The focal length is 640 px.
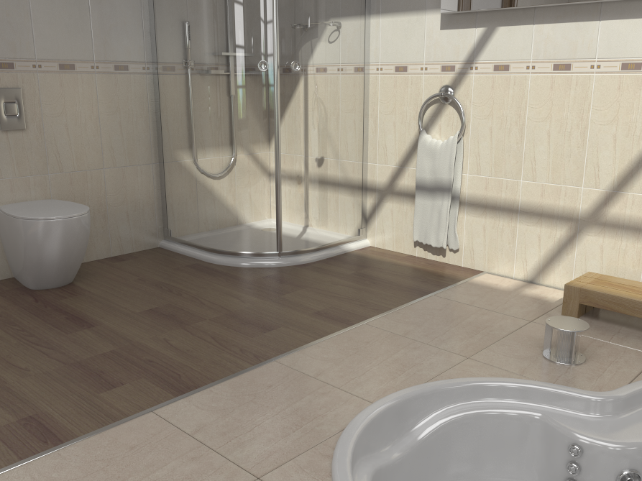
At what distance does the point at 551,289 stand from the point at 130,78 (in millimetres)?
2491

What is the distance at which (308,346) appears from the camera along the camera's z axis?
2.41 metres

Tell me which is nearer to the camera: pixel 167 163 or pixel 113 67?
pixel 113 67

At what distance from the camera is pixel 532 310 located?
279 cm

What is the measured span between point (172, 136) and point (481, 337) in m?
2.09

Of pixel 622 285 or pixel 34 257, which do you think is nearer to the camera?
pixel 622 285

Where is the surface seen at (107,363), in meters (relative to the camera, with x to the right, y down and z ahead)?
(-0.76, 0.44, 2.27)

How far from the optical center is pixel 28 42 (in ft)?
10.3

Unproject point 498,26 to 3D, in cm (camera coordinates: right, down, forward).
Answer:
(85, -103, 307)

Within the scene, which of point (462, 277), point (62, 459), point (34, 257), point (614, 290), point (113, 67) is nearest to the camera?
point (62, 459)

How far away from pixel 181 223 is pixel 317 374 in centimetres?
181

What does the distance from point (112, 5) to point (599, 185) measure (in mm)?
2614

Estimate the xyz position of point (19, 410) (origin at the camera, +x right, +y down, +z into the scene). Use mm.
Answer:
(-915, 518, 1943)

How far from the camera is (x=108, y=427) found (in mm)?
1843

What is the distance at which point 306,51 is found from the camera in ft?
10.8

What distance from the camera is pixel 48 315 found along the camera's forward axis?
2730mm

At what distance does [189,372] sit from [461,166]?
1.84 m

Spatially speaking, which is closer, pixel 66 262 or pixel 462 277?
pixel 66 262

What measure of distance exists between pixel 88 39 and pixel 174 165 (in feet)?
2.57

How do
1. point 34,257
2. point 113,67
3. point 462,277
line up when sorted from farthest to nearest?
1. point 113,67
2. point 462,277
3. point 34,257

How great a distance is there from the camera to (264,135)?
3.31m

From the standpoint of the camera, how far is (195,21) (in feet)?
10.8

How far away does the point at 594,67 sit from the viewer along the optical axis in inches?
110
